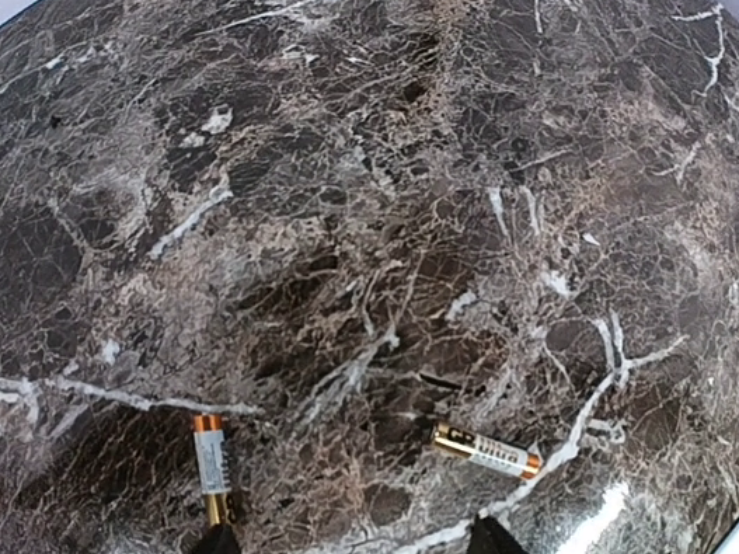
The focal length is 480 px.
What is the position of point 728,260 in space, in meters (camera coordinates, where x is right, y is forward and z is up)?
(0.202, 0.219, 0.011)

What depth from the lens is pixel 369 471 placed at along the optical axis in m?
0.162

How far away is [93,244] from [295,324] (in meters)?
0.091

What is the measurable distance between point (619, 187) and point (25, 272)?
0.916 ft

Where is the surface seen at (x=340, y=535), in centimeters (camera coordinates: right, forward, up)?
(-1.0, 15.3, -9.1)

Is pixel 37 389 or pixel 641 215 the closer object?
pixel 37 389

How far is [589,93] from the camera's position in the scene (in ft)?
0.786

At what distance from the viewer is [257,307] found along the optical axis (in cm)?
17.6

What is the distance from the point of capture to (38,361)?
0.511 ft

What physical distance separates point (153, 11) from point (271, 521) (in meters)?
0.257

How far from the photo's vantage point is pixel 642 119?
0.241m

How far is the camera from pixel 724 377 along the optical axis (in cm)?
19.5

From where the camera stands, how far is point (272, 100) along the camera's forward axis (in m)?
0.207

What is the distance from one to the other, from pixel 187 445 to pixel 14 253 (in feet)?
0.372

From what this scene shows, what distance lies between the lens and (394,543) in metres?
0.155

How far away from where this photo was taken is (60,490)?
14.2cm

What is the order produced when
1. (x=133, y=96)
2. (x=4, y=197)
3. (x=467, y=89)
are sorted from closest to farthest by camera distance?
(x=4, y=197) → (x=133, y=96) → (x=467, y=89)

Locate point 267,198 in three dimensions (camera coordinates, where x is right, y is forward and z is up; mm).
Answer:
(-41, 191, 32)

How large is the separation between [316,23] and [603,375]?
219 millimetres

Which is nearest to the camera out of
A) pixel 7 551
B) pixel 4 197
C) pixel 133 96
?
pixel 7 551

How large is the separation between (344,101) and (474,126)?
6.2 cm

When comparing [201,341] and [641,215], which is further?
[641,215]

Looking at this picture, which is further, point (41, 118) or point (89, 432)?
point (41, 118)
